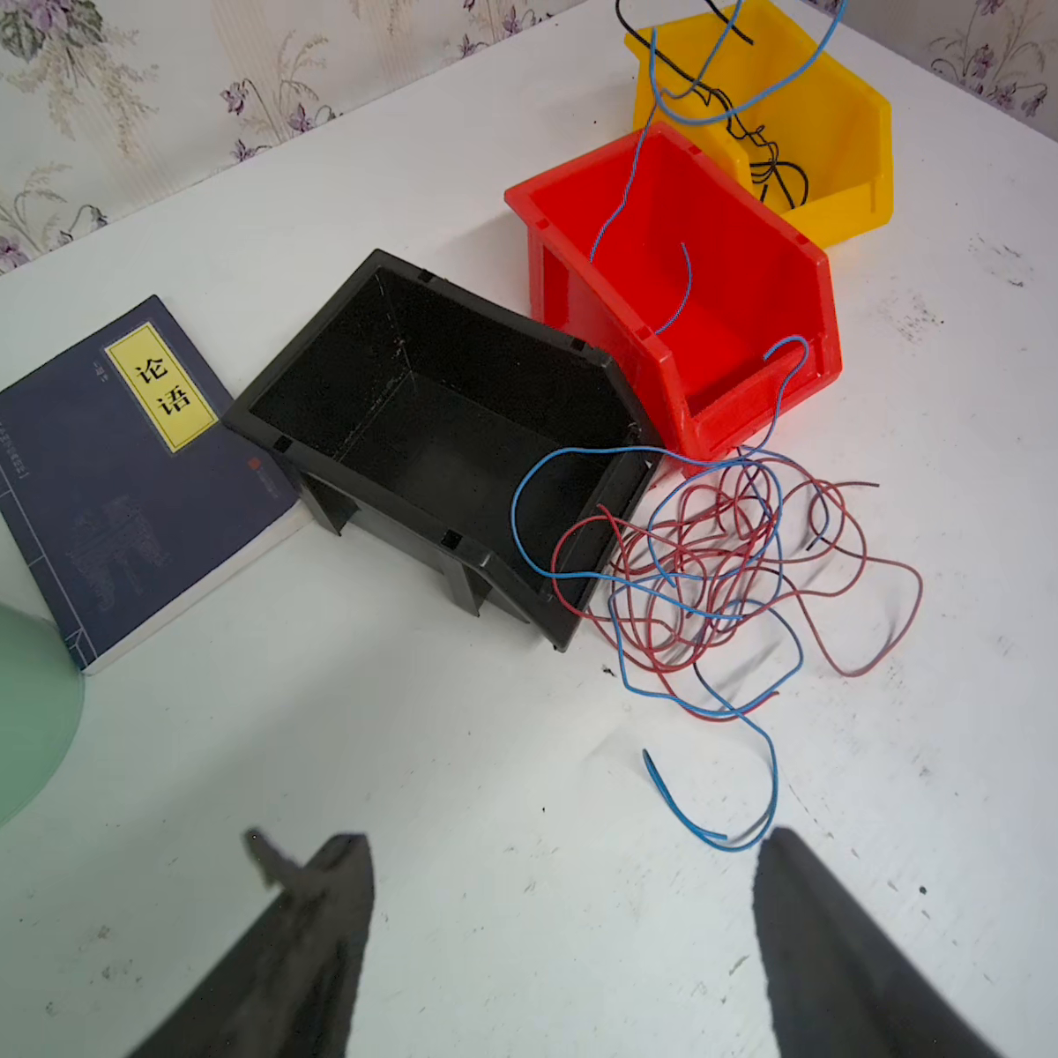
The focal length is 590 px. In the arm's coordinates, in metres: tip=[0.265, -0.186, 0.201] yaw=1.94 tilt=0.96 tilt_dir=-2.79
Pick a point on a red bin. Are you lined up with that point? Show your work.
Red bin: at (703, 376)
Going straight down, the gripper lands at: (553, 859)
Error right in the picture ≈ 0.093 m
Error up in the picture ≈ 0.255 m
Picture right, in the arm's axes = (cos(yaw), sin(yaw)) = (cos(1.94), sin(1.94)) = (-0.361, 0.933)
Picture up, in the arm's axes = (-sin(yaw), cos(yaw)) = (-0.933, -0.361)
Move = error right · picture right + error up · picture up = 0.093 · (-0.361, 0.933) + 0.255 · (-0.933, -0.361) = (-0.271, -0.005) m
Goal = tip + move = (0.265, -0.186) + (-0.271, -0.005) = (-0.006, -0.191) m
Distance to move = √((-0.271)² + (-0.005)²) = 0.271 m
Lined up (within 0.02 m)? 0.271 ≥ 0.02, so no
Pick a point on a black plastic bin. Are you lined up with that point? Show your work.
Black plastic bin: at (420, 394)
Going straight down, the gripper lands at: (553, 859)
Error right in the picture ≈ -0.083 m
Error up in the picture ≈ 0.236 m
Picture right, in the arm's axes = (cos(yaw), sin(yaw)) = (cos(1.94), sin(1.94)) = (-0.361, 0.933)
Picture up, in the arm's axes = (-sin(yaw), cos(yaw)) = (-0.933, -0.361)
Move = error right · picture right + error up · picture up = -0.083 · (-0.361, 0.933) + 0.236 · (-0.933, -0.361) = (-0.190, -0.163) m
Goal = tip + move = (0.265, -0.186) + (-0.190, -0.163) = (0.075, -0.349) m
Distance to move = √((-0.190)² + (-0.163)²) = 0.250 m
Lined up (within 0.02 m)? 0.250 ≥ 0.02, so no
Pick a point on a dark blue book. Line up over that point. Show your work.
Dark blue book: at (145, 501)
Going straight down, the gripper lands at: (553, 859)
Error right in the picture ≈ -0.223 m
Error up in the picture ≈ 0.160 m
Picture right, in the arm's axes = (cos(yaw), sin(yaw)) = (cos(1.94), sin(1.94)) = (-0.361, 0.933)
Picture up, in the arm's axes = (-sin(yaw), cos(yaw)) = (-0.933, -0.361)
Move = error right · picture right + error up · picture up = -0.223 · (-0.361, 0.933) + 0.160 · (-0.933, -0.361) = (-0.069, -0.266) m
Goal = tip + move = (0.265, -0.186) + (-0.069, -0.266) = (0.196, -0.452) m
Distance to move = √((-0.069)² + (-0.266)²) = 0.275 m
Lined up already (within 0.02 m)? 0.275 ≥ 0.02, so no
